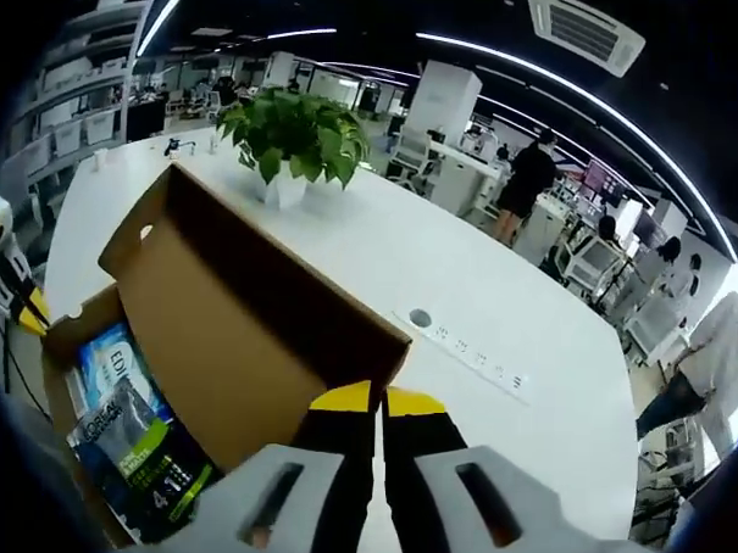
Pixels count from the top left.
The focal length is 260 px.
Tell me the distance between point (379, 96) and point (545, 307). (Unit: meters) Format: JSON

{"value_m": 6.29}

Given point (542, 149) and point (379, 96), return the one closer to the camera. Format: JSON

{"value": "point (542, 149)"}

Would you say point (443, 219) is behind point (545, 307), depth-wise, from the camera's view? Format: JSON

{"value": true}

Looking at this photo, is point (309, 62) or point (333, 222) farther from where the picture was taken? Format: JSON

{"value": "point (309, 62)"}

Please tell me the depth of point (544, 110) as seen from the camera. (Unit: meters) Format: JSON

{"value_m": 3.79}

